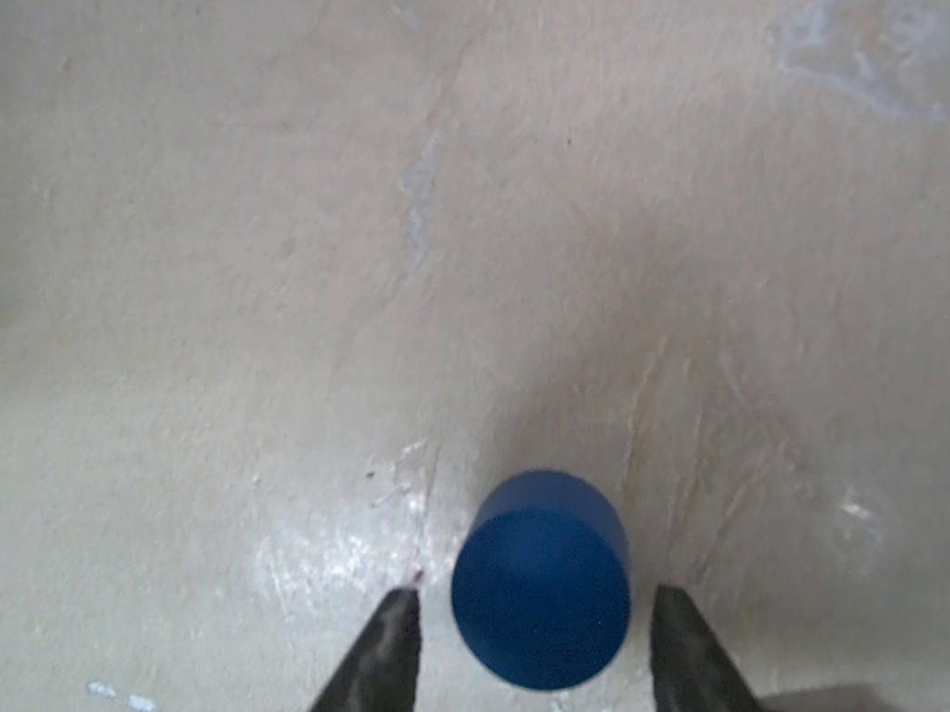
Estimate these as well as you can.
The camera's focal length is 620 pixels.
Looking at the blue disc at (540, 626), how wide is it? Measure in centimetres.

around 2.9 centimeters

